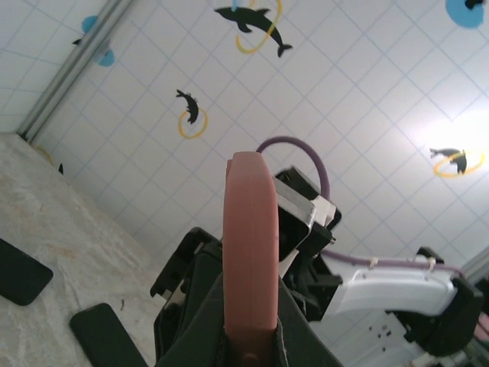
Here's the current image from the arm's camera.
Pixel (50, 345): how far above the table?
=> 0.0 cm.
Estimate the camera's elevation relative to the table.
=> 41.6 cm.
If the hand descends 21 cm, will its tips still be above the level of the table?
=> Yes.
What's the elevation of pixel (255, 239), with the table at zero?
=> 39.7 cm.
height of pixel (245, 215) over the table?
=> 39.8 cm.
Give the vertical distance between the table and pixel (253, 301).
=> 38.7 cm.
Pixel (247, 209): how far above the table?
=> 39.9 cm.
